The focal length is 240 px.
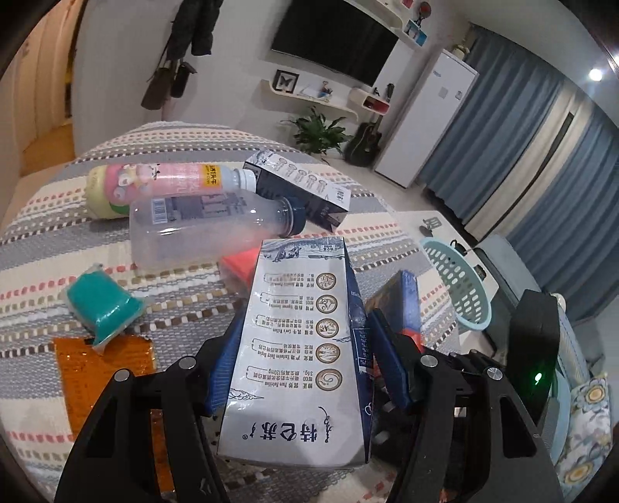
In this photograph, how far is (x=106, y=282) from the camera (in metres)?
0.110

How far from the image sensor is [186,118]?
4.353 ft

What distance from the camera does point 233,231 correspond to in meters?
0.186

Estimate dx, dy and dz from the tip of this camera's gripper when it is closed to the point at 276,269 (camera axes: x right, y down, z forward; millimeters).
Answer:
(-18, -27, 1)

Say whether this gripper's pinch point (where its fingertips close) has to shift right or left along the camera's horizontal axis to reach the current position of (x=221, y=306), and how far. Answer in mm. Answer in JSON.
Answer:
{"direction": "left", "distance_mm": 68}

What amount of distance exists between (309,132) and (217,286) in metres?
1.801

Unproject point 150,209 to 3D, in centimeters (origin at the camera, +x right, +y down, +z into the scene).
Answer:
(-11.2, -3.3, 13.8)

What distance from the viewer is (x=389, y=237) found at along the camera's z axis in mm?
337

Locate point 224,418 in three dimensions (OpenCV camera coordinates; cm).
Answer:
(-3.2, 6.2, 7.1)

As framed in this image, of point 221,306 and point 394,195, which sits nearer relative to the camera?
point 221,306

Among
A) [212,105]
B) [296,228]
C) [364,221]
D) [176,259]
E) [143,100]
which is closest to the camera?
[176,259]

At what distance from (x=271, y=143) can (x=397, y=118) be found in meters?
2.558

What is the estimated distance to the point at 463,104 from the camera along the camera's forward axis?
73.42 inches

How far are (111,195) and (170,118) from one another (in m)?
1.648

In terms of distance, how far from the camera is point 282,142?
195.0 cm

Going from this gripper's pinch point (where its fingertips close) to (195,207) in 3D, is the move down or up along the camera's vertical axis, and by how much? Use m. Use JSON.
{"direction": "up", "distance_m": 0.070}

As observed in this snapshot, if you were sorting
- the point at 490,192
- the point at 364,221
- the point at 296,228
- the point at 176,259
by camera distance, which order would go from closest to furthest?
the point at 176,259 < the point at 296,228 < the point at 364,221 < the point at 490,192

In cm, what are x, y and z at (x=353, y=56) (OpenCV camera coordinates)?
(36.2, -165.9, 144.2)

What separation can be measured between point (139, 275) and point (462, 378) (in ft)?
0.688

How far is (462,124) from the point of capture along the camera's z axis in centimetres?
201.0

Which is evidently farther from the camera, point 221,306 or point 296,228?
point 296,228

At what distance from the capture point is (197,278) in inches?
6.90

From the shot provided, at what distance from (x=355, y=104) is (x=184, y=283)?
239.1 cm

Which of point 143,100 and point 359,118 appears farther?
point 359,118

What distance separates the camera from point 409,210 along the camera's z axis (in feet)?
7.427

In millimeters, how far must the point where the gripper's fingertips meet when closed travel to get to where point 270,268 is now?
35

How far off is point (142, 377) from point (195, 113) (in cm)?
181.8
